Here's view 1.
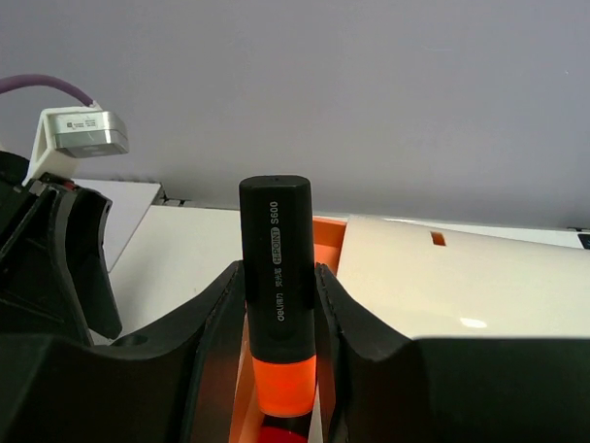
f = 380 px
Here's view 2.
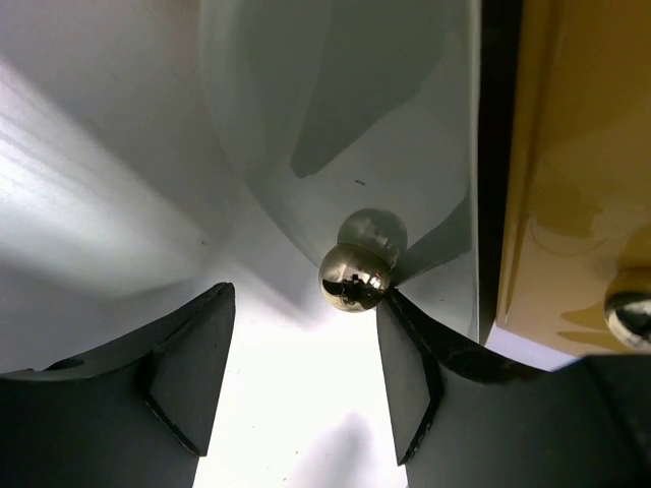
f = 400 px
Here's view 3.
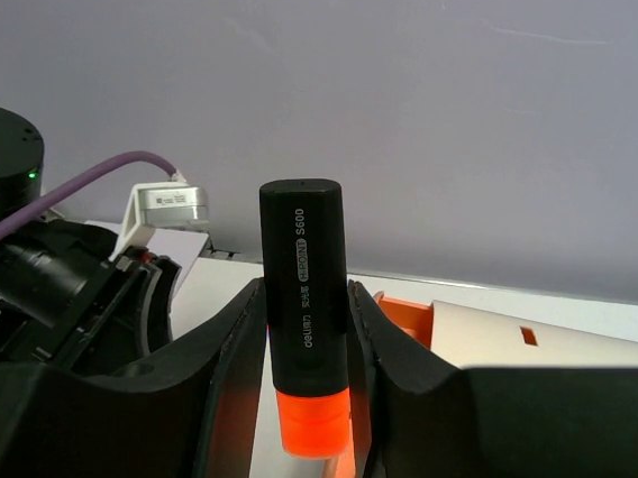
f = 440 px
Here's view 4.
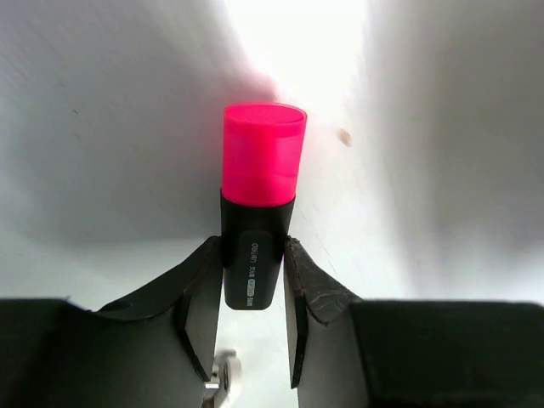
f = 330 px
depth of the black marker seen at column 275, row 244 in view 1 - 0.131 m
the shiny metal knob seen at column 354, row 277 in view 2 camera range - 0.121 m
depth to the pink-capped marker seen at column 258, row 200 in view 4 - 0.117 m
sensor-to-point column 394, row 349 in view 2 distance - 0.110 m
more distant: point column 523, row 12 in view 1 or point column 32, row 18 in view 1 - Point column 32, row 18 in view 1
